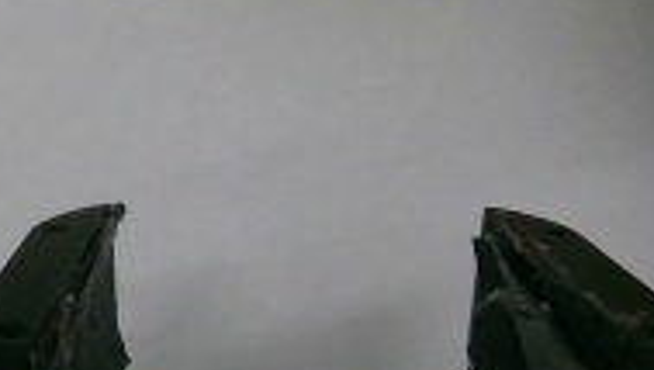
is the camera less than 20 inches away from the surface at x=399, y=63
yes
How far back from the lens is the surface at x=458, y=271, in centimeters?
Depth: 15.8 centimeters.
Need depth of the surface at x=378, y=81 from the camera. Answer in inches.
It's 7.4 inches away.
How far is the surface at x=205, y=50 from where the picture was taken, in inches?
Close to 7.3 inches.
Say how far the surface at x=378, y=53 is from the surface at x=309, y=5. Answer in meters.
approx 0.024 meters
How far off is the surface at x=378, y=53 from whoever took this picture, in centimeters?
It's 19.4 centimeters away.
